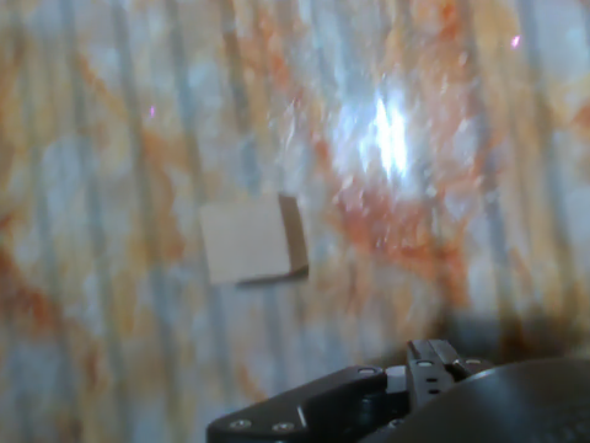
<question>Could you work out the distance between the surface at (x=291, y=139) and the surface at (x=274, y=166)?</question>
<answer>Approximately 2.5cm.</answer>
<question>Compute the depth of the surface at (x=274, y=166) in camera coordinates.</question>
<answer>Approximately 44.3cm.</answer>
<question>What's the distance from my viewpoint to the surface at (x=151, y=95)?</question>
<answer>Approximately 46.2cm.</answer>
